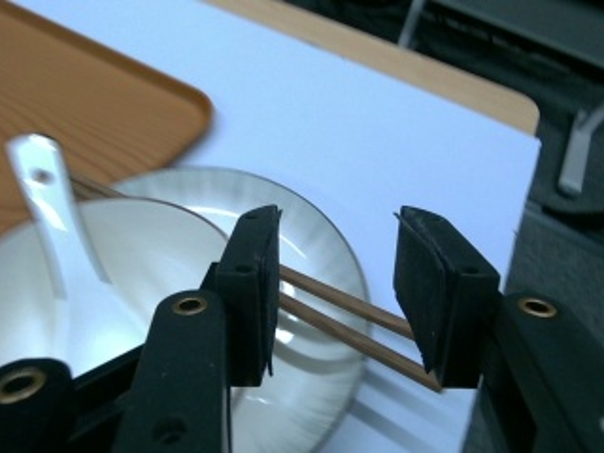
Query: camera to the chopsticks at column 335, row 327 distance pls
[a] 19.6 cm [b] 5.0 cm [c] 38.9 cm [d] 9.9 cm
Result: [a]
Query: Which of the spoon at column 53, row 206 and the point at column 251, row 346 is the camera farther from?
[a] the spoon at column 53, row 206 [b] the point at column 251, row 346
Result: [a]
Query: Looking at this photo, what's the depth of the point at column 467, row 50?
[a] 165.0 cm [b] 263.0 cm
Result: [a]
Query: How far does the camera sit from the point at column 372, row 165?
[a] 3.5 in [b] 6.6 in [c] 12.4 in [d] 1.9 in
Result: [c]
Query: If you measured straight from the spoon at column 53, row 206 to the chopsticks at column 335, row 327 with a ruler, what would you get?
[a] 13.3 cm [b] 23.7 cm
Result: [a]
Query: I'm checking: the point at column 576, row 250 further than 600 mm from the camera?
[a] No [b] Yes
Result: [b]
